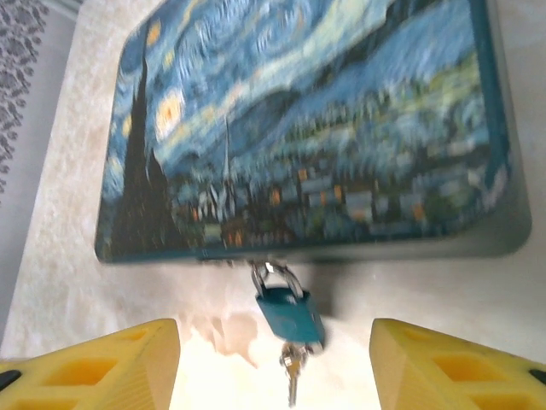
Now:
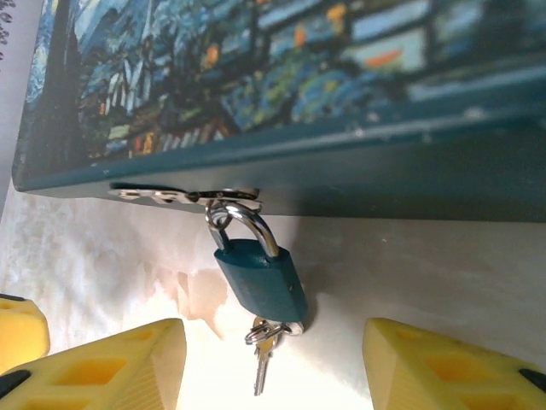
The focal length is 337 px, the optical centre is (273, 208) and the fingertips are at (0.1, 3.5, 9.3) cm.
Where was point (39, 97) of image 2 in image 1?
[120, 196]
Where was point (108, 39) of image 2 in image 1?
[193, 170]
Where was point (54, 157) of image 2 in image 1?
[148, 242]
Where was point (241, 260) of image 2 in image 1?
[275, 301]
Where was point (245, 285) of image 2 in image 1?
[278, 319]
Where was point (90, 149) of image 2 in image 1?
[188, 240]
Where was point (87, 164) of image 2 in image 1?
[184, 248]
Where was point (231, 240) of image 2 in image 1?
[267, 288]
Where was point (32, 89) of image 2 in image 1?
[109, 189]
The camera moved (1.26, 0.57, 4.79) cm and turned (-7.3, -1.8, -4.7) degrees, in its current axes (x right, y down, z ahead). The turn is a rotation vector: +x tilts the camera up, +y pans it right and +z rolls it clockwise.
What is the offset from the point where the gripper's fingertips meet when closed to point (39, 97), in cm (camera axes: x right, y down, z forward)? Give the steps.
In image 1: (120, 196)
Lens distortion: small
Without the rotation = (120, 196) rotated by (7.3, 1.8, 4.7) degrees = (134, 141)
Parallax in x = 134 - 39 = 95 px
Pixels from centre = 134 - 273 = -139 px
Depth = (focal length * move right - pixels from centre * move ahead) / parallax = (337 * 1.26 - (-139) * 4.79) / 95 = (424.62 - (-665.81)) / 95 = 1090.43 / 95 = 11.5 cm
Right of the camera = (x - centre x) * depth / focal length = (39 - 273) * 11.5 / 337 = -8.0 cm
Down from the camera = (y - centre y) * depth / focal length = (97 - 208) * 11.5 / 337 = -3.8 cm
From the fingertips = (right, down, depth) - fingertips = (-8.0, -3.8, 11.5) - (0.1, 3.5, 9.3) = (-8.1, -7.3, 2.2) cm
If I closed now, would that point be between the fingertips? no
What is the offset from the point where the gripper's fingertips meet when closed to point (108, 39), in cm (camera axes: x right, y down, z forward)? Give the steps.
In image 1: (193, 170)
Lens distortion: small
Without the rotation = (193, 170) rotated by (7.3, 1.8, 4.7) degrees = (208, 120)
Parallax in x = 208 - 108 = 100 px
Pixels from centre = 208 - 273 = -65 px
Depth = (focal length * move right - pixels from centre * move ahead) / parallax = (337 * 1.26 - (-65) * 4.79) / 100 = (424.62 - (-311.35)) / 100 = 735.97 / 100 = 7.4 cm
Right of the camera = (x - centre x) * depth / focal length = (108 - 273) * 7.4 / 337 = -3.6 cm
Down from the camera = (y - centre y) * depth / focal length = (39 - 208) * 7.4 / 337 = -3.7 cm
From the fingertips = (right, down, depth) - fingertips = (-3.6, -3.7, 7.4) - (0.1, 3.5, 9.3) = (-3.7, -7.2, -1.9) cm
If I closed now, would that point be between the fingertips? no
